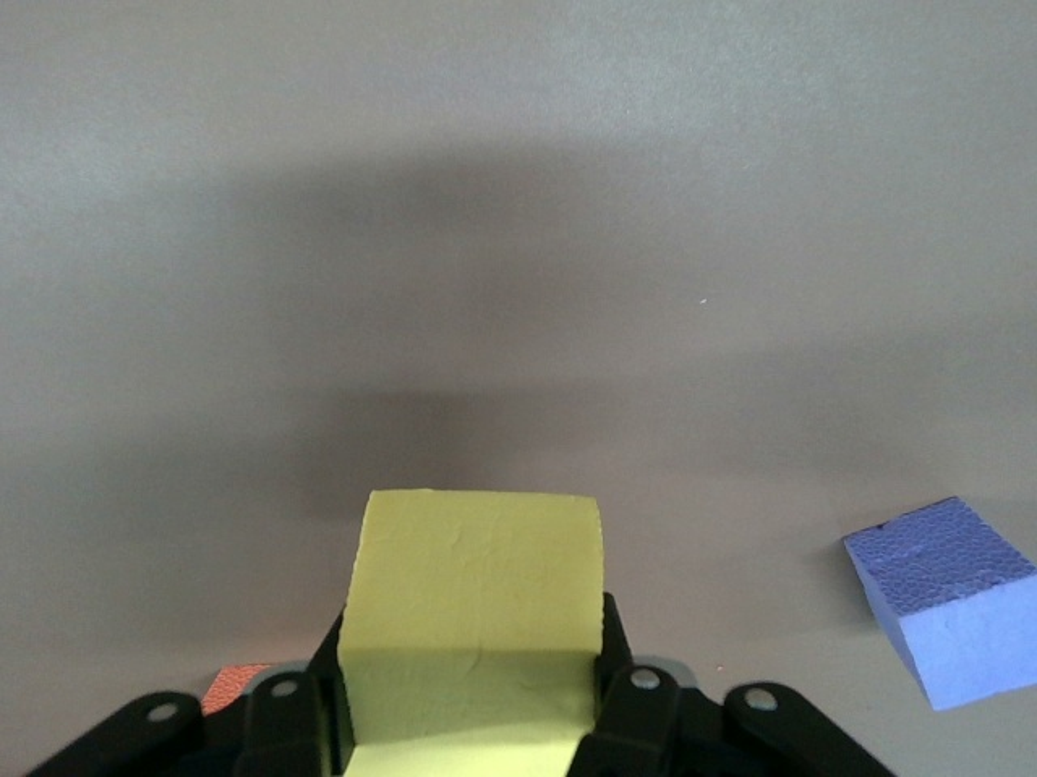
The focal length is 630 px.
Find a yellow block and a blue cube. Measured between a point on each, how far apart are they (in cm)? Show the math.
Yellow block: pixel (470, 640), depth: about 11.9 cm
Blue cube: pixel (951, 591), depth: about 26.4 cm
Difference across the image: about 19.6 cm
Depth difference = 26.4 - 11.9 = 14.5 cm
Total distance = sqrt(difference across the image^2 + depth difference^2) = sqrt(19.6^2 + 14.5^2) = 24.4 cm
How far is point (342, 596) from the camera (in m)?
0.351
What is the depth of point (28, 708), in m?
0.401
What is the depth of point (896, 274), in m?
0.268
